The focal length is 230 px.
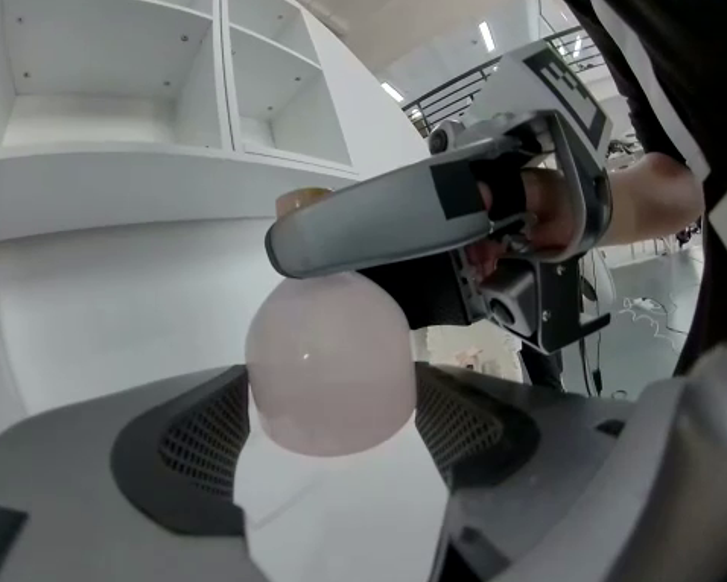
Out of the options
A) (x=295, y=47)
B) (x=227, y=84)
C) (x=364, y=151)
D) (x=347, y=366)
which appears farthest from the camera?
(x=364, y=151)

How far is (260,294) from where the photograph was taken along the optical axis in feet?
1.727

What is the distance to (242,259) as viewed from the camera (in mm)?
493

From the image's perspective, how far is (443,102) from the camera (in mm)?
3395

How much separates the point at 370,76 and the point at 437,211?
199.2 centimetres

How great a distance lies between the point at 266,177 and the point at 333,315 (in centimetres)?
33.7

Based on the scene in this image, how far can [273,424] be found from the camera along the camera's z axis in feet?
0.264

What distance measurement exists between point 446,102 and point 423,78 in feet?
2.410

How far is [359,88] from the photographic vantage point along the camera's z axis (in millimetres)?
1114

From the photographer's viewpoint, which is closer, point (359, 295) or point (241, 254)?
point (359, 295)

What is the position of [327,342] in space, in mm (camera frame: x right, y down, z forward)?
(-11, 17, 75)

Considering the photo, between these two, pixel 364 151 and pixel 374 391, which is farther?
pixel 364 151

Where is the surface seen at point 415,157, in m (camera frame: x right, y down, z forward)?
(0.450, -1.053, 1.654)

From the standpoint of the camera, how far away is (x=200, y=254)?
41.1 cm

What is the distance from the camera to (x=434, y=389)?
0.266 ft

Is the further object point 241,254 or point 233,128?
point 241,254

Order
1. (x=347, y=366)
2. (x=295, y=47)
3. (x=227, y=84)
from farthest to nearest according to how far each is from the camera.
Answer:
(x=295, y=47) > (x=227, y=84) > (x=347, y=366)

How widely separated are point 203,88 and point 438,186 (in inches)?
17.21

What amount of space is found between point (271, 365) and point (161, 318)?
0.443 metres

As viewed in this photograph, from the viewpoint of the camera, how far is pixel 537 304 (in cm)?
9.9

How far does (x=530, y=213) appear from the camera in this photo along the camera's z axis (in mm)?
90

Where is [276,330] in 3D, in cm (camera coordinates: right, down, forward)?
(-3.1, 1.5, 7.8)

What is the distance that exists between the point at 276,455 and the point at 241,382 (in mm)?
515
